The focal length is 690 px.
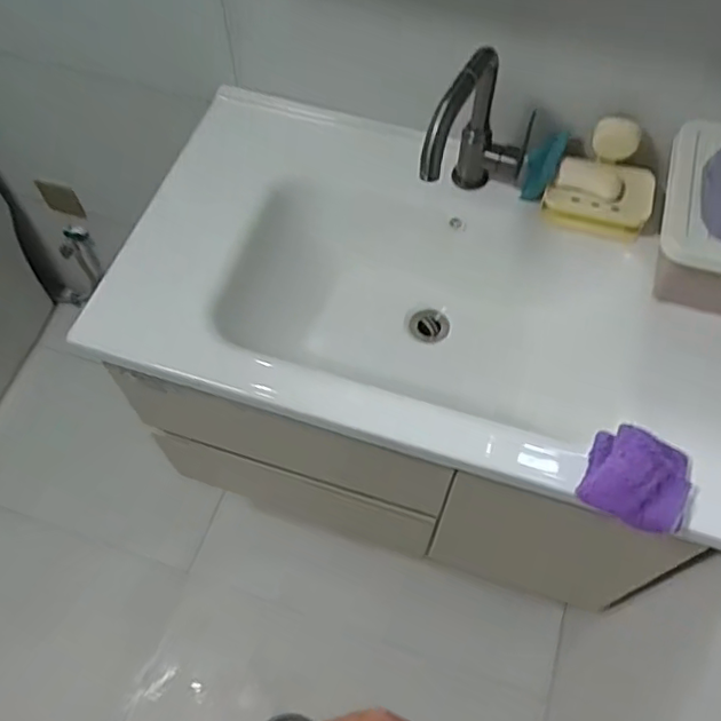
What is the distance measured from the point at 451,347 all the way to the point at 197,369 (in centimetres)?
39.7

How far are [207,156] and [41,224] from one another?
790 millimetres

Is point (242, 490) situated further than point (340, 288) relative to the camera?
Yes

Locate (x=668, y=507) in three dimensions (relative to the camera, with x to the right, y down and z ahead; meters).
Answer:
(0.315, 0.150, 0.704)

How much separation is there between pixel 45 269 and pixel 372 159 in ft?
3.389

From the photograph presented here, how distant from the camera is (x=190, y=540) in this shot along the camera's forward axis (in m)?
1.466

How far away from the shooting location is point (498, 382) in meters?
1.012

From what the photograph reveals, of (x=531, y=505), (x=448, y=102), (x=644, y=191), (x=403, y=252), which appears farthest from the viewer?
(x=531, y=505)

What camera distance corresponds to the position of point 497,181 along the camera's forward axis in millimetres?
941

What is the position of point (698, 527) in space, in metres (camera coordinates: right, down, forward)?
(0.427, 0.210, 0.872)

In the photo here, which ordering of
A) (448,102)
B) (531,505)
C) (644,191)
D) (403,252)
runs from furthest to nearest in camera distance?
(531,505) → (403,252) → (644,191) → (448,102)

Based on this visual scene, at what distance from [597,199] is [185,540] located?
1070mm

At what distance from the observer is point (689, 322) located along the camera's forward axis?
33.92 inches

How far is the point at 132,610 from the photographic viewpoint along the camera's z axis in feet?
4.916

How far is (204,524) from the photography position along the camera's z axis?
58.54 inches

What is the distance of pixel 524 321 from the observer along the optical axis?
0.973m

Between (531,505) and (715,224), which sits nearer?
(715,224)

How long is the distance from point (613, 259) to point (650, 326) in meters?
0.099

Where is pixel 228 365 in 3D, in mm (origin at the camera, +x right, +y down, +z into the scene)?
(-213, 8, 1113)

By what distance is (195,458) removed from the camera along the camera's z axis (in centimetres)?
143.3

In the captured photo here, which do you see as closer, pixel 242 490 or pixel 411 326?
pixel 411 326

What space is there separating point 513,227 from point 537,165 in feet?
0.288

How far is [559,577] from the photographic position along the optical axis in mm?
1441
